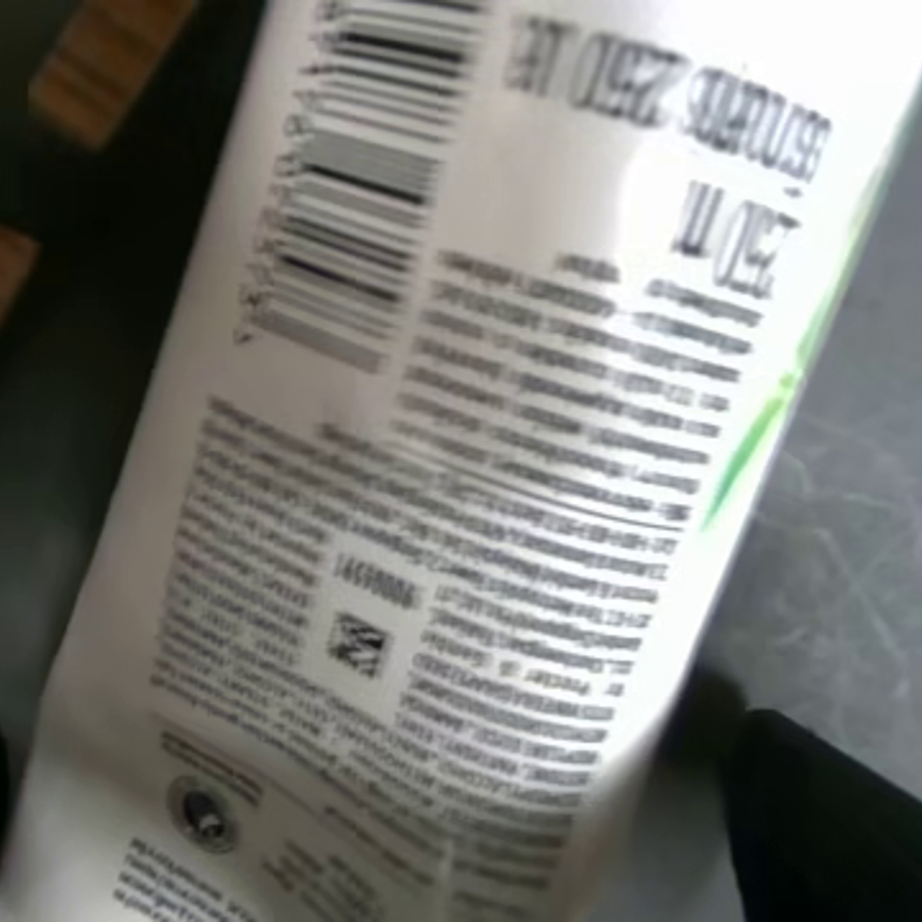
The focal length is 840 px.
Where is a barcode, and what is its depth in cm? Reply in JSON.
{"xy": [382, 93], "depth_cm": 6.3}
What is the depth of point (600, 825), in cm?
7.4
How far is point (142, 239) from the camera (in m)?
0.092
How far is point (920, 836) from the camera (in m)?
0.069
